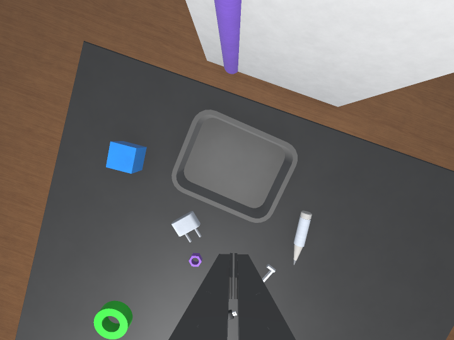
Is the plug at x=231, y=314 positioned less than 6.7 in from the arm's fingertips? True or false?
false
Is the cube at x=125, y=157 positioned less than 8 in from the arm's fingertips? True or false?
false
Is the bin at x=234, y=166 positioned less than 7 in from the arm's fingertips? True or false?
false
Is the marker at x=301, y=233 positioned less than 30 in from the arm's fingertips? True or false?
true
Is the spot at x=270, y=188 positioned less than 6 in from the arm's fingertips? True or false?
false
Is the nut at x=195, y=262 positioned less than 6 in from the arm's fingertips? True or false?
false
